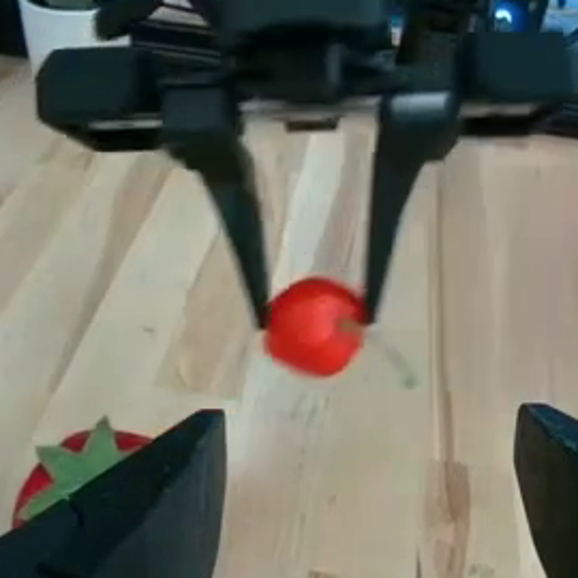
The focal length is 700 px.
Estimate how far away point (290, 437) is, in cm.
32.6
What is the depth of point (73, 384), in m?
0.337
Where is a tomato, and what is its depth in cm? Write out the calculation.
Position in the image: (315, 313)
Edges: (271, 307), (360, 343)
Size in pixels = sqrt((360 - 271)**2 + (343 - 307)**2) = 96 px
Physical size ~ 3.5 cm
Depth = focal length * physical size / size in pixels = 700 * 3.5 / 96 = 25.5 cm
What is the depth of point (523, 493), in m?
0.103
